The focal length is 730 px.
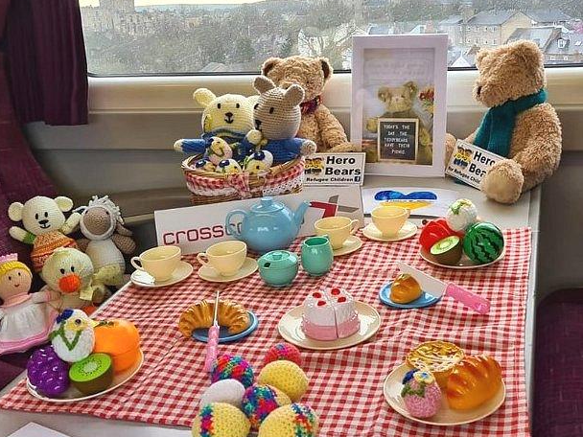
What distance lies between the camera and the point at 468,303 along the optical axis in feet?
3.88

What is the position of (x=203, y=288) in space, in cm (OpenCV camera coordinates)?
(-17, 13, 138)

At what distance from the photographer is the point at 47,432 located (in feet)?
3.23

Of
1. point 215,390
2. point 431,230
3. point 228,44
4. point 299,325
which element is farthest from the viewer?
point 228,44

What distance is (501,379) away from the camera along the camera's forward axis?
98 cm

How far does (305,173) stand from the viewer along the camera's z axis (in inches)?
73.6

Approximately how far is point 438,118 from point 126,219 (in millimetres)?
908

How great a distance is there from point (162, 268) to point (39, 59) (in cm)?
101

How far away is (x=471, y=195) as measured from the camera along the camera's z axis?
1747 mm

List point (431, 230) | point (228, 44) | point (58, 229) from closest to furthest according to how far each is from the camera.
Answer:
point (431, 230), point (58, 229), point (228, 44)

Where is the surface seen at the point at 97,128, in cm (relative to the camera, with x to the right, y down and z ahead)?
(-60, -28, 224)

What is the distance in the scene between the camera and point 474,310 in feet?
3.86

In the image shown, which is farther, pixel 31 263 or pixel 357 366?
pixel 31 263

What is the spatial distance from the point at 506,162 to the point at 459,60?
50cm

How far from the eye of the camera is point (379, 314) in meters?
1.20

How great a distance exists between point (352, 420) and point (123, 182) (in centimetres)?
157

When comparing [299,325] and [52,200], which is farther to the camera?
[52,200]

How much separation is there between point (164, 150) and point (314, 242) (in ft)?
3.35

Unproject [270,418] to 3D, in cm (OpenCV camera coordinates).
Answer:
(-3, 25, 90)

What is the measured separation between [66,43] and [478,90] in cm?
115

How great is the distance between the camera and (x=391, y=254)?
146 centimetres

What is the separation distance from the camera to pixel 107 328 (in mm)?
1091

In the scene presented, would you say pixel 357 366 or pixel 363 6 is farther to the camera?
pixel 363 6
